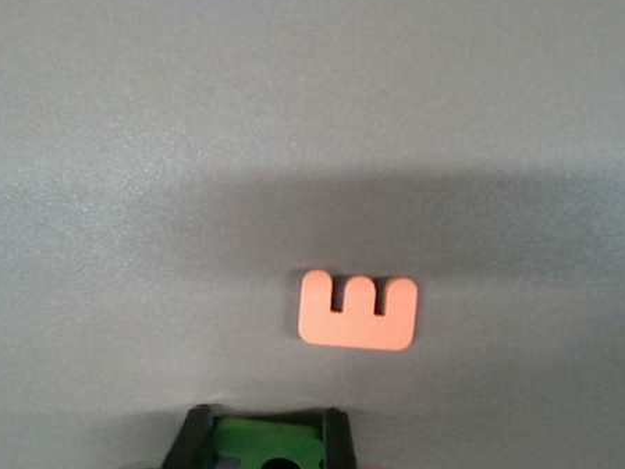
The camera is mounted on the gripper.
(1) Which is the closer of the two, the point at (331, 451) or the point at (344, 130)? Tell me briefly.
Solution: It's the point at (331, 451).
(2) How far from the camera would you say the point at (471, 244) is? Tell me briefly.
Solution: Approximately 16 centimeters.
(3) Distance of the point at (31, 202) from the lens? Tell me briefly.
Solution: The point at (31, 202) sits about 15 centimeters away.
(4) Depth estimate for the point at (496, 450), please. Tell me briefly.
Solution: The point at (496, 450) sits about 16 centimeters away.
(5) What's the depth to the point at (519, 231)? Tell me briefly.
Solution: About 16 centimeters from the camera.
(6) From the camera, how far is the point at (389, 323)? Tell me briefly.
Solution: Close to 15 centimeters.
